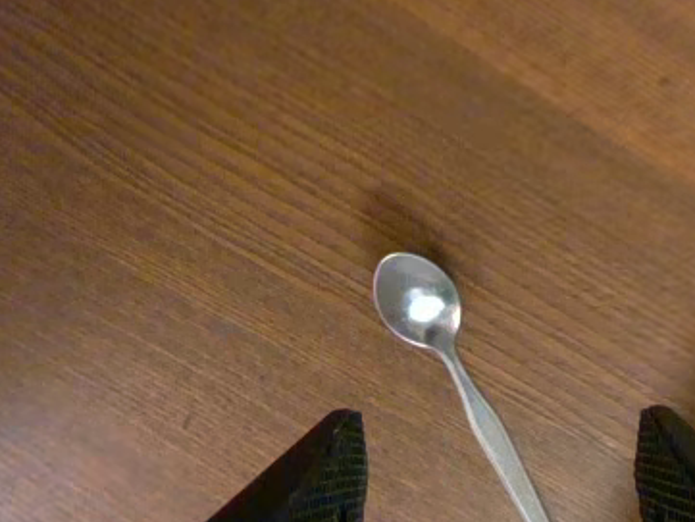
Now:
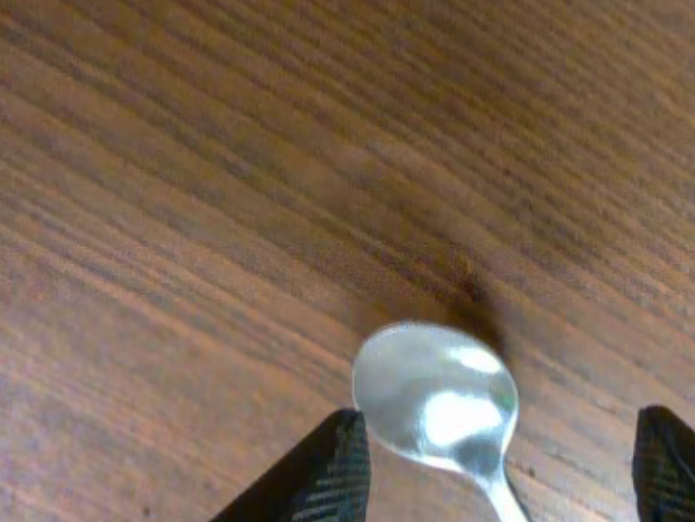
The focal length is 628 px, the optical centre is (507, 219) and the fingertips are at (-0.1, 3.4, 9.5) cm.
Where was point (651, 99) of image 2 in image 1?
[519, 150]
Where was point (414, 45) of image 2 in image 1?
[401, 129]
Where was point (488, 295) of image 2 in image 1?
[441, 252]
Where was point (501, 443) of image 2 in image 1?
[452, 329]
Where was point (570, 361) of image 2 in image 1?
[488, 286]
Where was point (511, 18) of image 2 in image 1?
[447, 115]
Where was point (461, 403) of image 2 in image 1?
[429, 305]
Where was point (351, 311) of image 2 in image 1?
[369, 261]
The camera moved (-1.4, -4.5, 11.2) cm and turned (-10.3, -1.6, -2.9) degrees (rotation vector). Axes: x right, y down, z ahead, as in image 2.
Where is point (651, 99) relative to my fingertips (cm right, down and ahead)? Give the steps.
Match in image 1: (519, 150)
Lens distortion: small
With the camera's turn undone = (519, 150) rotated by (10.3, 1.6, 2.9) degrees = (544, 33)
Disparity in x = 544 - 651 = -107 px
Pixels from centre = 544 - 507 = 37 px
Depth = (focal length · move right - pixels from centre · move ahead) / disparity = (628 · (-1.4) - 37 · 11.2) / (-107) = (-879.2 - 414.4) / (-107) = -1293.6 / (-107) = 12.1 cm
Right of the camera = (x - centre x) · depth / focal length = (651 - 507) · 12.1 / 628 = 2.8 cm
Down from the camera = (y - centre y) · depth / focal length = (99 - 219) · 12.1 / 628 = -2.3 cm
From the fingertips = (right, down, depth) - fingertips = (2.8, -2.3, 12.1) - (-0.1, 3.4, 9.5) = (2.9, -5.7, 2.6) cm
Would closing now pinch that exact spot? no
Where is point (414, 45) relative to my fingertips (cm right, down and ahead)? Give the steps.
Match in image 1: (401, 129)
Lens distortion: small
With the camera's turn undone = (401, 129) rotated by (10.3, 1.6, 2.9) degrees = (423, 5)
Disparity in y = 5 - 45 = -40 px
Pixels from centre = 5 - 219 = -214 px
Depth = (focal length · move down - pixels from centre · move ahead) / disparity = (628 · (-4.5) - (-214) · 11.2) / (-40) = (-2826 - (-2396.8)) / (-40) = -429.2 / (-40) = 10.7 cm
Right of the camera = (x - centre x) · depth / focal length = (414 - 507) · 10.7 / 628 = -1.6 cm
Down from the camera = (y - centre y) · depth / focal length = (45 - 219) · 10.7 / 628 = -3.0 cm
From the fingertips = (right, down, depth) - fingertips = (-1.6, -3.0, 10.7) - (-0.1, 3.4, 9.5) = (-1.5, -6.4, 1.2) cm
Would closing now pinch that exact spot? no
